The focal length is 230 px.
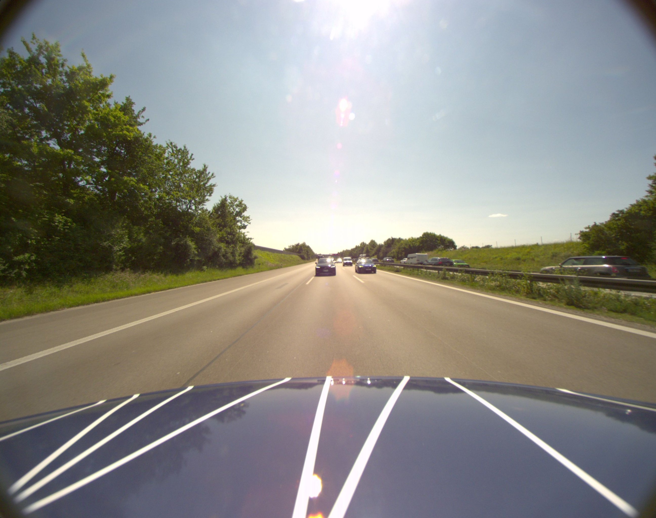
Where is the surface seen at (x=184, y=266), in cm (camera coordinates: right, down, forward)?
(-1436, 54, 2290)

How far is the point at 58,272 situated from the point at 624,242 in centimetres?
4640

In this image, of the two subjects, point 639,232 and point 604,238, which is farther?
point 604,238

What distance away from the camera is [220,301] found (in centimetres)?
987

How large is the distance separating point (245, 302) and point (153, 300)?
16.1 feet

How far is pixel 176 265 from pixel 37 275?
1096 cm

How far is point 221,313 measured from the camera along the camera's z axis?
7.53 meters

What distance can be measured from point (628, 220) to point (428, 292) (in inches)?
1158

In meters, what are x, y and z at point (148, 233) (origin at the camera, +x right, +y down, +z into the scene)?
(-15.03, -2.38, 19.16)

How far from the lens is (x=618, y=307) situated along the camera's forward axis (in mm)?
6382

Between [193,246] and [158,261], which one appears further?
[193,246]

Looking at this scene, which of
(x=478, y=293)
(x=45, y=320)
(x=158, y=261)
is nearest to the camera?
(x=45, y=320)

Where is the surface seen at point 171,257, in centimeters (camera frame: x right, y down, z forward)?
(-1404, -33, 2050)

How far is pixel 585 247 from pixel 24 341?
44256mm

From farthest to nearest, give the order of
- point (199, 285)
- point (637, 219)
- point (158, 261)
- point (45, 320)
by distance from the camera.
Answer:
point (637, 219)
point (158, 261)
point (199, 285)
point (45, 320)

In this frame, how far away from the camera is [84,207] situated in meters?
14.6

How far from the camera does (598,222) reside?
93.1 ft

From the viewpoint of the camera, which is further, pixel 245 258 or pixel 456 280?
pixel 245 258

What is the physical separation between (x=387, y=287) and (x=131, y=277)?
55.1ft

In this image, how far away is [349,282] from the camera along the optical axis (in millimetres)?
15288

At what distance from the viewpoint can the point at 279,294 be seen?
37.3 feet

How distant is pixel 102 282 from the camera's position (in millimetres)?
13539

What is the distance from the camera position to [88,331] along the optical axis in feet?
19.4
